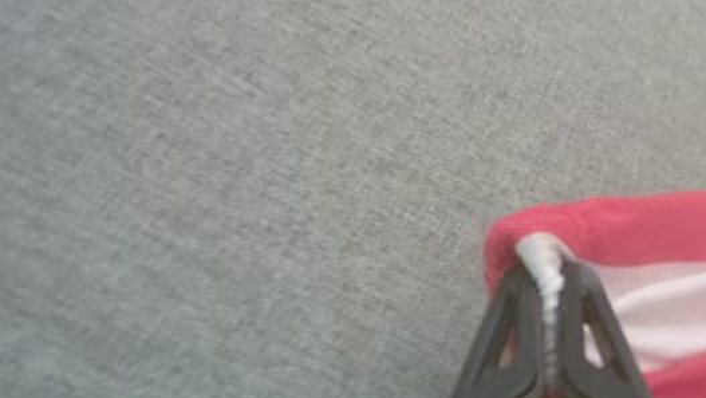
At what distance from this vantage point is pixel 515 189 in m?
0.141

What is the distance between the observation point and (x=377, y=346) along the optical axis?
4.60 inches

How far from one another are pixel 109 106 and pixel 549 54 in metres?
0.102

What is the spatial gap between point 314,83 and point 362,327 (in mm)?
52

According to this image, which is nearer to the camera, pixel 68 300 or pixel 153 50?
pixel 68 300

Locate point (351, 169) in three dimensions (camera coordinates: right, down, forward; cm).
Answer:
(0.0, -0.6, 13.3)

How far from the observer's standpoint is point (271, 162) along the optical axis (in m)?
0.130

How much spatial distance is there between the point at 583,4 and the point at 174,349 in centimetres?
14.3

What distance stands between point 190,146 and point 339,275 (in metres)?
0.034

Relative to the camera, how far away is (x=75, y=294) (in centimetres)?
11.2

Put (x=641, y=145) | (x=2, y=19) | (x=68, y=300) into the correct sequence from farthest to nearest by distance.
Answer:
(x=641, y=145) > (x=2, y=19) > (x=68, y=300)

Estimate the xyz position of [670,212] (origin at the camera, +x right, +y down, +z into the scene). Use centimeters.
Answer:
(6.4, 0.2, 12.4)

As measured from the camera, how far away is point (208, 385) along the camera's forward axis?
10.9cm

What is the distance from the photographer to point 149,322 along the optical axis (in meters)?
0.112

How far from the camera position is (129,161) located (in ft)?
0.406

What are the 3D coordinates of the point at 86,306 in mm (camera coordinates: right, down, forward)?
(-38, 16, 111)

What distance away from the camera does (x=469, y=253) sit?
13.0 cm

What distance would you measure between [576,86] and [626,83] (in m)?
0.019

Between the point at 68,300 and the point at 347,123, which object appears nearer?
the point at 68,300

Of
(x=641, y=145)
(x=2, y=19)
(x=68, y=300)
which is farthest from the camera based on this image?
(x=641, y=145)

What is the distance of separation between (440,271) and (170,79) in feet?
0.197

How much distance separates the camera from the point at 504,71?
15.9cm
